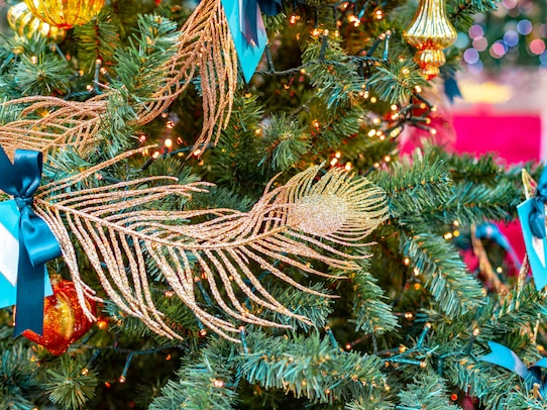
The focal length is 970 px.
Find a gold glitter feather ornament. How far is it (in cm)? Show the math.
Location: (206, 242)
Edges: (61, 245), (385, 218)
Size in pixels = √((385 − 61)² + (245 − 218)²) = 325 px
Actual size ≈ 25.7 cm
Distance = focal length × actual size ÷ size in pixels = 970 × 25.7 ÷ 325 = 76.7 cm
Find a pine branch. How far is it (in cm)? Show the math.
Location: (310, 368)
Edges: (238, 356), (386, 380)
Size in pixels = √((386 − 238)² + (380 − 356)²) = 150 px
Actual size ≈ 11.6 cm
Distance = focal length × actual size ÷ size in pixels = 970 × 11.6 ÷ 150 = 75.0 cm
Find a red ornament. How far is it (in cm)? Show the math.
Location: (62, 319)
Edges: (49, 351), (73, 283)
Size in pixels = √((73 − 49)² + (351 − 283)²) = 72 px
Actual size ≈ 6.0 cm
Distance = focal length × actual size ÷ size in pixels = 970 × 6.0 ÷ 72 = 80.8 cm
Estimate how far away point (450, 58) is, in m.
1.00
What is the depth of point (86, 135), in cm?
78.2
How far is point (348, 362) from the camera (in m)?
0.76
